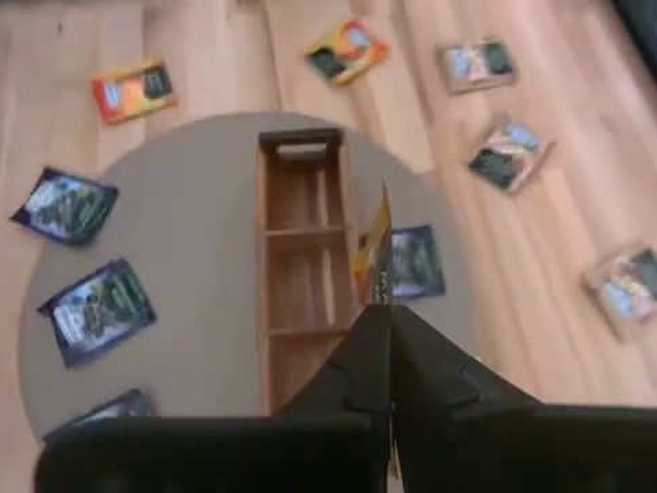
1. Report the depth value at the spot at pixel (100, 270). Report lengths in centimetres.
38.4
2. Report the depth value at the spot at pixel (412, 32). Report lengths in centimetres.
48.5
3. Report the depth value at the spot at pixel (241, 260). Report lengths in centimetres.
39.0
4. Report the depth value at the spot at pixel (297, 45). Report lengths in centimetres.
48.1
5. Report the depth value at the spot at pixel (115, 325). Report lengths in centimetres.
36.8
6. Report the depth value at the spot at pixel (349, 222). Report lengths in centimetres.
34.8
